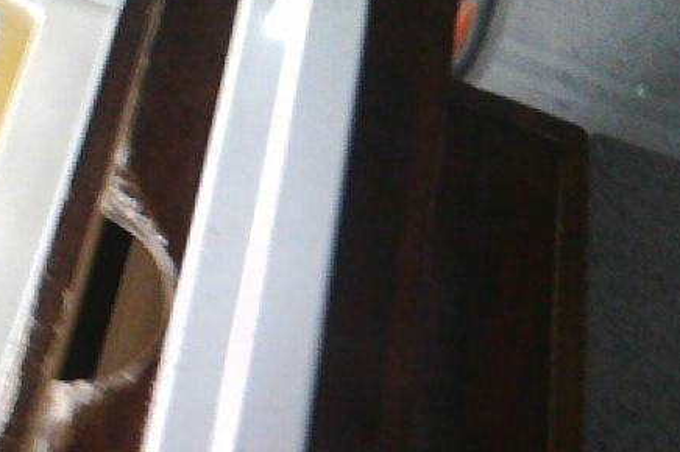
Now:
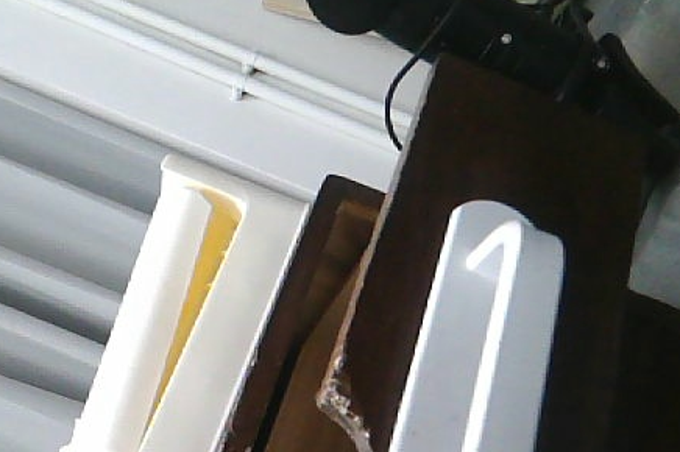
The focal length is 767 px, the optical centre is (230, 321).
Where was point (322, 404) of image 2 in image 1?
[104, 208]
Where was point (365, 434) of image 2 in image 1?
[161, 240]
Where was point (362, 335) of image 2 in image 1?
[149, 124]
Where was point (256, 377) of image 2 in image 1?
[70, 212]
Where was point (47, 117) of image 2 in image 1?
out of view
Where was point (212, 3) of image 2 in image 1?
out of view
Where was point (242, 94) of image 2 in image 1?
out of view
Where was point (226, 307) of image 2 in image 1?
[28, 135]
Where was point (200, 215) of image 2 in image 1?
out of view
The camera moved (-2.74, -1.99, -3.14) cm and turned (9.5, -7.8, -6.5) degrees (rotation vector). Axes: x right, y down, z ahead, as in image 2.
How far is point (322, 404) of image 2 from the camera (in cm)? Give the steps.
Same point in image 1: (104, 208)
Lens distortion: small
Corrected for the turn = (104, 208) rotated by (-9.5, 7.8, 6.5) degrees = (216, 329)
Parallax in x = 216 - 322 = -106 px
Pixels from centre = 216 - 230 = -14 px
Depth = (focal length * move right - pixels from centre * move ahead) / parallax = (767 * (-2.74) - (-14) * (-3.14)) / (-106) = (-2101.58 - 43.96) / (-106) = -2145.54 / (-106) = 20.2 cm
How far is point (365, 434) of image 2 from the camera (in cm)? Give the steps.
Same point in image 1: (161, 240)
Lens distortion: small
Corrected for the turn = (161, 240) rotated by (-9.5, 7.8, 6.5) degrees = (268, 366)
Parallax in x = 268 - 365 = -97 px
Pixels from centre = 268 - 230 = 38 px
Depth = (focal length * move right - pixels from centre * move ahead) / parallax = (767 * (-2.74) - 38 * (-3.14)) / (-97) = (-2101.58 - (-119.32)) / (-97) = -1982.26 / (-97) = 20.4 cm
